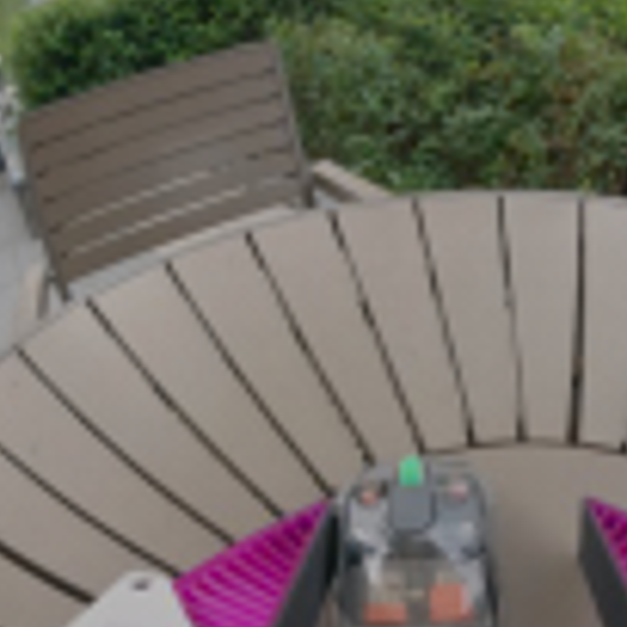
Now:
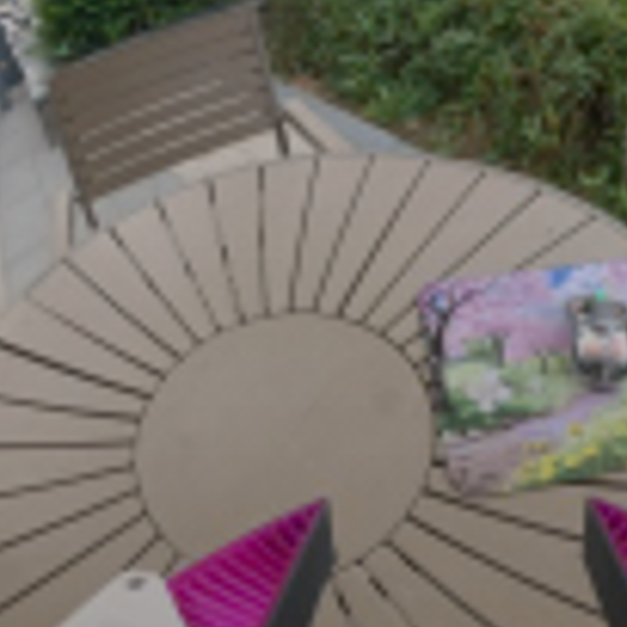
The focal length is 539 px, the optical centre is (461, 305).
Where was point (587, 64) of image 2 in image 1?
[623, 130]
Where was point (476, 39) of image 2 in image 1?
[495, 113]
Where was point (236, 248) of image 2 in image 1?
[324, 329]
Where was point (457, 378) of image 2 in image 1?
out of view
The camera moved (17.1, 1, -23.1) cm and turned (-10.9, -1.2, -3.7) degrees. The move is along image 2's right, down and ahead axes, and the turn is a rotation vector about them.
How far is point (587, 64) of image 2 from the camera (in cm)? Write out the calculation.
In image 1: (623, 130)
Lens distortion: too large to triangulate
Depth by eye ~ 175.6 cm
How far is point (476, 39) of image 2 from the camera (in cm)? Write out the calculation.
In image 1: (495, 113)
Lens distortion: too large to triangulate
Depth by eye ~ 206.1 cm
